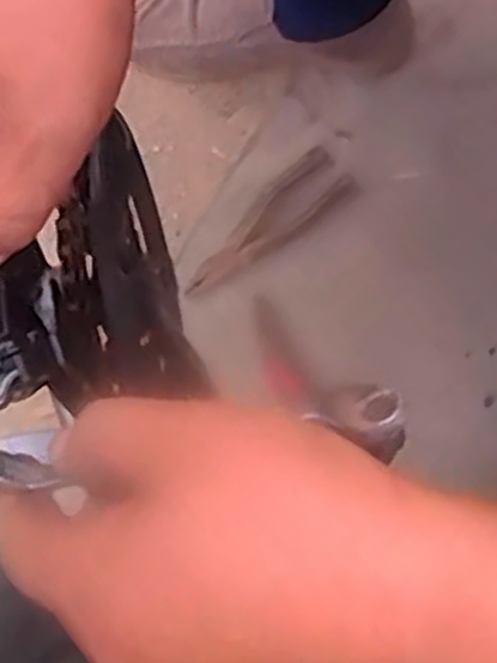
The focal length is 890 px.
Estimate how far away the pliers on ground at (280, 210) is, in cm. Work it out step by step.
Edges: (184, 287), (337, 157)
Real span ≈ 17.2 cm
Span in the image = √((337 − 184)² + (287 − 157)²) = 201 px
Distance = focal length × real span / span in the image = 890 × 17.2 / 201 = 76.2 cm
